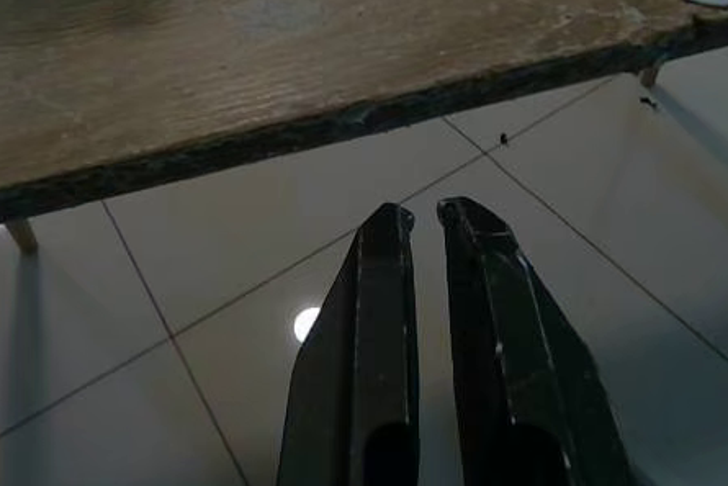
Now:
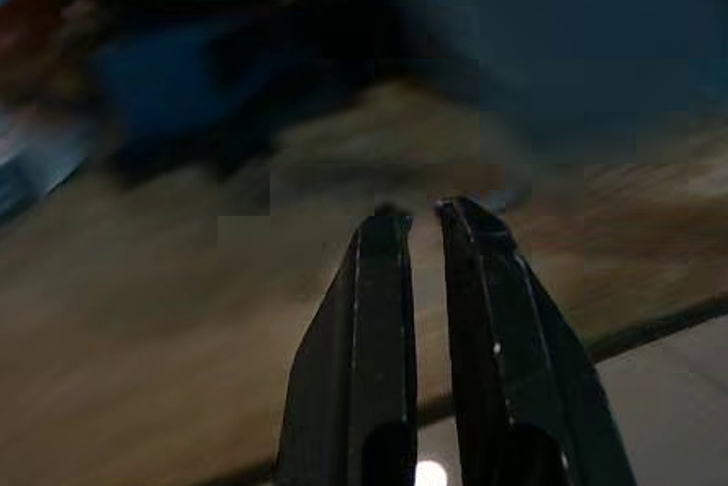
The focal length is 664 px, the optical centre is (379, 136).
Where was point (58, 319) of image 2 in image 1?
out of view
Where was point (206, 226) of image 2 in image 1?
out of view
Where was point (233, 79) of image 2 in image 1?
out of view
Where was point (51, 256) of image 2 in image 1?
out of view
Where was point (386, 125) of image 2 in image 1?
out of view
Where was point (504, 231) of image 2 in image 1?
on the gripper
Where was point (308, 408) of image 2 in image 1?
on the gripper
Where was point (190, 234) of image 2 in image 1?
out of view
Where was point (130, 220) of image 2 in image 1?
out of view
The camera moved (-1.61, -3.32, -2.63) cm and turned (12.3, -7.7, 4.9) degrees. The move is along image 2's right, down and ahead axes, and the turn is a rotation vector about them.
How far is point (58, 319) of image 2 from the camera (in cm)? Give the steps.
Match in image 1: out of view, so can't triangulate
Estimated depth ≈ 20.1 cm
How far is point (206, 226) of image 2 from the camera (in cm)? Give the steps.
Match in image 1: out of view, so can't triangulate
Estimated depth ≈ 22.8 cm
